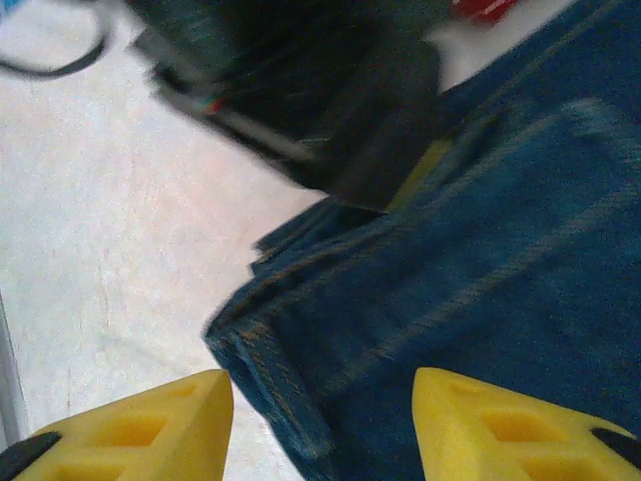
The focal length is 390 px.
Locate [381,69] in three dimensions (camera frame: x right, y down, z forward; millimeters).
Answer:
(15, -39, 88)

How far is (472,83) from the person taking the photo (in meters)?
0.20

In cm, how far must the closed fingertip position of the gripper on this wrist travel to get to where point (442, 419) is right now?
3.0

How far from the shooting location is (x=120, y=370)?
0.24m

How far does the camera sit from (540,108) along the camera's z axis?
0.612 feet

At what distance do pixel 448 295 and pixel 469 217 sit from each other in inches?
1.47

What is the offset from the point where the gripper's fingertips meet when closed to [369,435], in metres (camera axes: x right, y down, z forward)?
(0.023, 0.053, 0.084)

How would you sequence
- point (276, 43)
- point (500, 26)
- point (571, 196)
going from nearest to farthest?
point (276, 43)
point (571, 196)
point (500, 26)

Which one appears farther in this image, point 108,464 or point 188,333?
point 188,333

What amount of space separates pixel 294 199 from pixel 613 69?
16.7cm

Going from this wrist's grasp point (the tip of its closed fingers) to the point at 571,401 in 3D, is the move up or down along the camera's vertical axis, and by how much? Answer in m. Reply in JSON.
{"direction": "down", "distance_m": 0.030}

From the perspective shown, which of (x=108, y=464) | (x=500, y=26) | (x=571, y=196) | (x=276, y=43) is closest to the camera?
(x=108, y=464)

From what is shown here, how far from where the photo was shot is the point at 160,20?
8.5cm

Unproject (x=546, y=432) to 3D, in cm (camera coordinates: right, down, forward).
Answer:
(3.9, 3.2, 6.5)

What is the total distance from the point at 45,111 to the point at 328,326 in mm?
303

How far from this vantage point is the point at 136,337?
0.809 feet

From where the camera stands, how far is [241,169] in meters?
0.25

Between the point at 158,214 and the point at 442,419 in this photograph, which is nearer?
the point at 442,419

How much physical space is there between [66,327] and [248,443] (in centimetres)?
15.4

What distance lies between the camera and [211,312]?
233 millimetres

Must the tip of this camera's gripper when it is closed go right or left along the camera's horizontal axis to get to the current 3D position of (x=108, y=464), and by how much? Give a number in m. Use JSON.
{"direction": "left", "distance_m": 0.032}

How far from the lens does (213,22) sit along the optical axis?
8.3 cm

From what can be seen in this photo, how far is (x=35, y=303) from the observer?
281 mm

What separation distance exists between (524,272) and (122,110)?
288mm

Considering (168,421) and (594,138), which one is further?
(594,138)

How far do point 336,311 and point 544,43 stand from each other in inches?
6.56

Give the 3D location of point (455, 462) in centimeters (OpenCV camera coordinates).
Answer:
(2.4, 3.8, 6.7)
